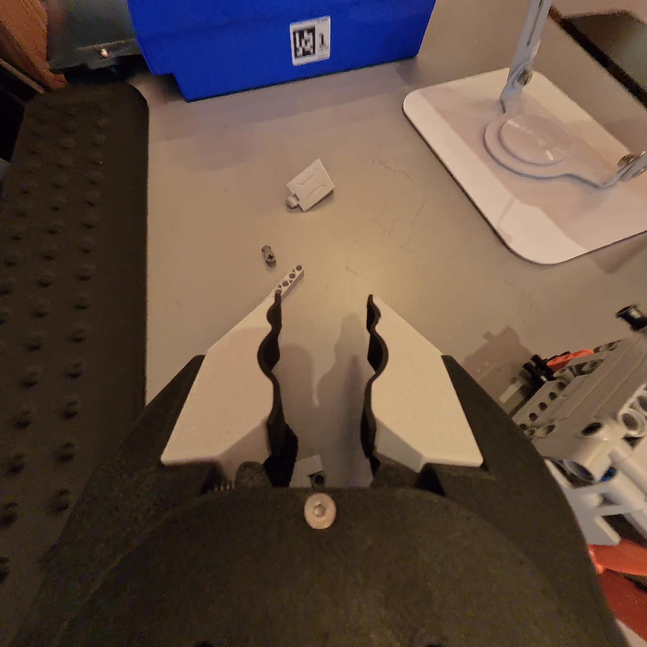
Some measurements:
Estimate the camera's range to point (x=115, y=514). Answer in inches. Tell me briefly.
Close to 2.0 in.

camera to point (x=48, y=486) distance pls
Answer in inches. Answer in a sentence.
It's about 5.2 in away.

Looking at this photo, what's the depth of point (x=546, y=547) in inches? Tell me briefly.
1.9 in or so.

Which of these two is further from the camera: point (x=80, y=322), point (x=625, y=53)? Answer in a sentence.
The farther one is point (x=625, y=53).

